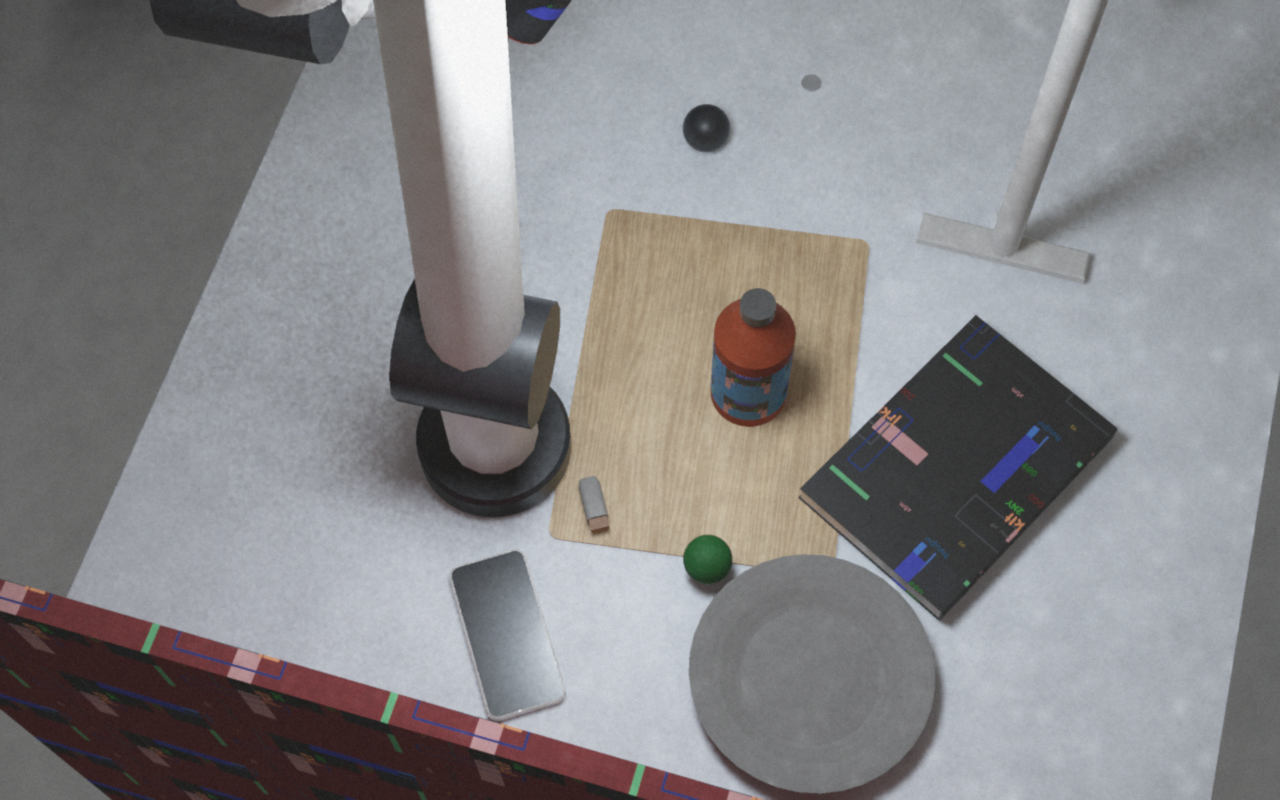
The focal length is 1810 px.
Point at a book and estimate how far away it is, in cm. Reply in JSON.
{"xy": [957, 466], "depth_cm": 159.1}
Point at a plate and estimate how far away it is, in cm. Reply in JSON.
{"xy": [811, 673], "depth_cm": 153.4}
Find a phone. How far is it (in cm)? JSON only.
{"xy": [507, 635], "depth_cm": 154.6}
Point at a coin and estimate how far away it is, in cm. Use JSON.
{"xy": [811, 83], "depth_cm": 179.1}
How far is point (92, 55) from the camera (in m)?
2.874
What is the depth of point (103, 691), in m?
1.318
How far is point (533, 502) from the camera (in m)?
1.589
